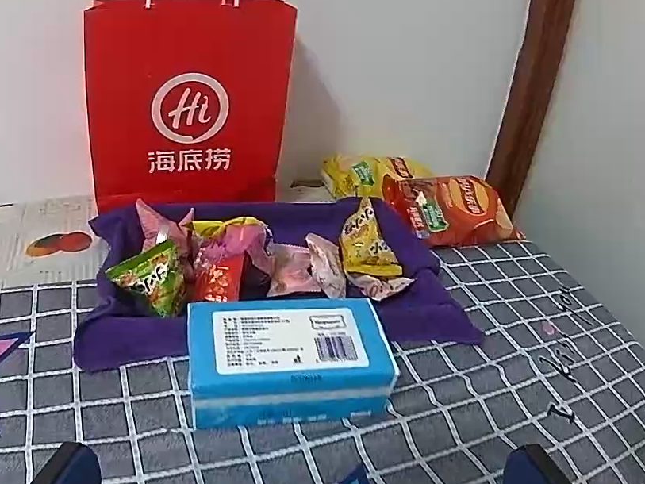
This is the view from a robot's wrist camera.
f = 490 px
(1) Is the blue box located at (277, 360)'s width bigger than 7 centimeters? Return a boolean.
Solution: True
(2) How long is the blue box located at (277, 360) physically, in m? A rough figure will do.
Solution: 0.15
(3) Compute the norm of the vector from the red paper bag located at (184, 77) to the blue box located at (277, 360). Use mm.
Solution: 320
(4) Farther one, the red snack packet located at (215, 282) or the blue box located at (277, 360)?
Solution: red snack packet
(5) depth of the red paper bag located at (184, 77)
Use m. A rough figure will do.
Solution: 0.46
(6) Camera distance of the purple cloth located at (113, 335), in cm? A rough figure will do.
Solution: 39
